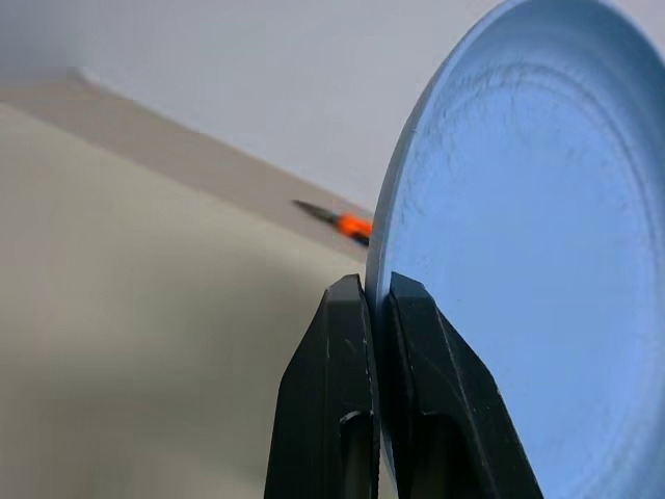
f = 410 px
1. The spot at pixel x=590, y=109 is how far from the camera? Use millimeters. Digits only.
163
2. Tell me how far into the scene the spot at pixel x=393, y=229 sits, measured from the camera. Use millimeters. Digits only.
84
3. Are the camera and the spot at pixel x=387, y=299 separated by more than 100 mm? (yes/no)
No
4. Say the depth of the spot at pixel x=511, y=240. Use millimeters. Digits only.
139
